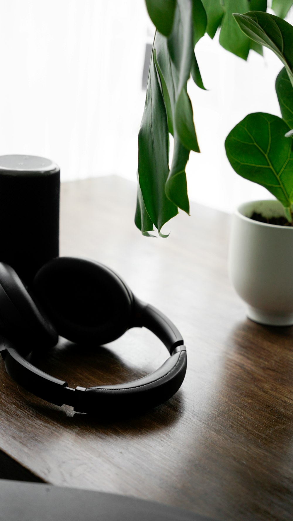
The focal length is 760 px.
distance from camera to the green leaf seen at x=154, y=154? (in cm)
About 75 cm.
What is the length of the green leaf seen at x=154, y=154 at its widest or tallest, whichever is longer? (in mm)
That's around 180 mm.
